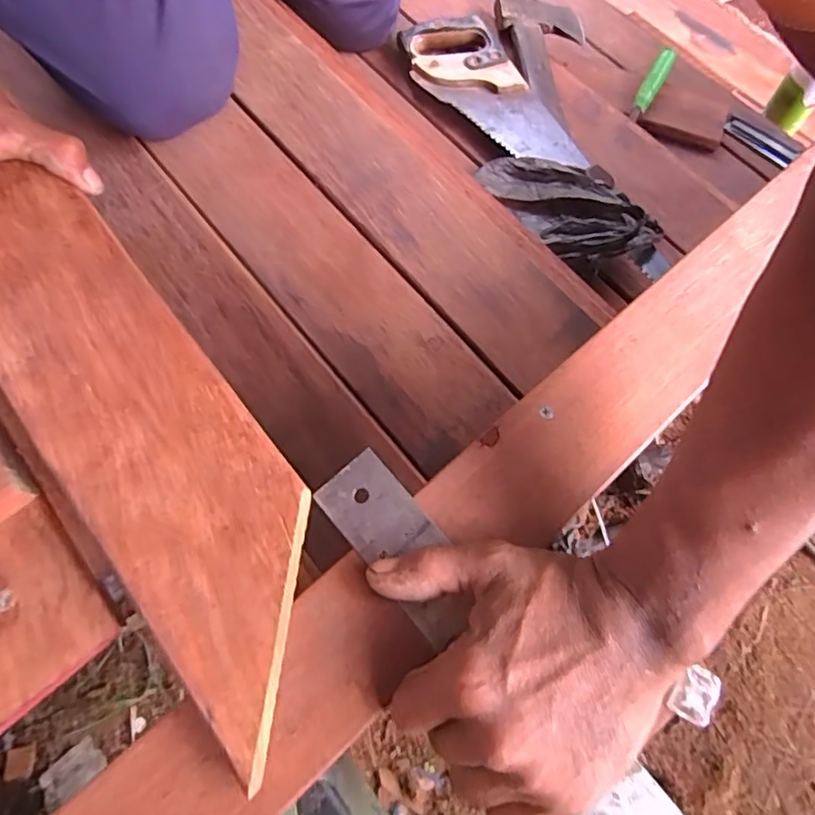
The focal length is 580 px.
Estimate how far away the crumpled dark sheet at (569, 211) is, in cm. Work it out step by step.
Edges: (476, 173), (663, 235)
True size ≈ 20.0 cm
Apparent size = √((663 - 476)² + (235 - 173)²) = 197 px
Distance = focal length · true size / apparent size = 580 · 20.0 / 197 = 58.9 cm
